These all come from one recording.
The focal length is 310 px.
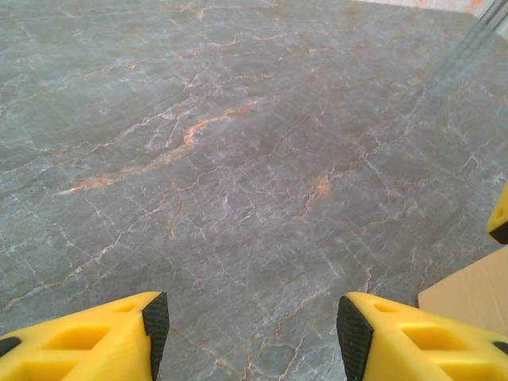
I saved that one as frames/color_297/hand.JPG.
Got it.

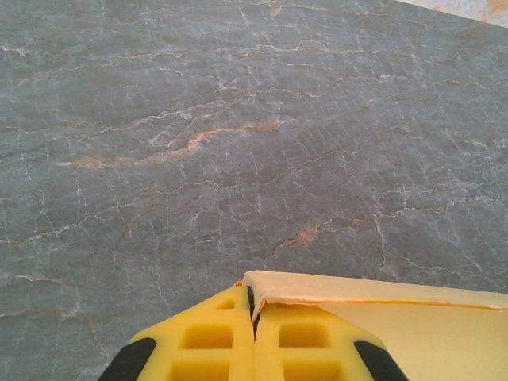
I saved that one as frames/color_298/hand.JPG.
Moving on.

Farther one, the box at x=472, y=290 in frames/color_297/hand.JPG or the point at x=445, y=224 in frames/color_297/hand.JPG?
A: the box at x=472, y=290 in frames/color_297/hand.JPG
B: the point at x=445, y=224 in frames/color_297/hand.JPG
B
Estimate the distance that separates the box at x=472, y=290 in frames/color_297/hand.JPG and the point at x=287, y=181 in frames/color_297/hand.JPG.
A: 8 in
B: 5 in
B
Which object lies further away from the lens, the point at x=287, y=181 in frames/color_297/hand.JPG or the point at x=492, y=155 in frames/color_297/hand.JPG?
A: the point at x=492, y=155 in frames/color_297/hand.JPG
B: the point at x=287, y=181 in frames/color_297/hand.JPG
A
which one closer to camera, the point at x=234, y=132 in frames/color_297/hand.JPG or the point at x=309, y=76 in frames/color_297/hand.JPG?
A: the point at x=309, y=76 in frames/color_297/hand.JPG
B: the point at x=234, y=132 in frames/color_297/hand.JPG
B
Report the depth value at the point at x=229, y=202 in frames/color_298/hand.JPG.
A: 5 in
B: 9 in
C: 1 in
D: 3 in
B
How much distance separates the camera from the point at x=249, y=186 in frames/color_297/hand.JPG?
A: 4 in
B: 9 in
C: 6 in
B
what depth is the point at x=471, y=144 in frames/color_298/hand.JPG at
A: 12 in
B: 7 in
A
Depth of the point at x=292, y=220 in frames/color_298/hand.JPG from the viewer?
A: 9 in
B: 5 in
A
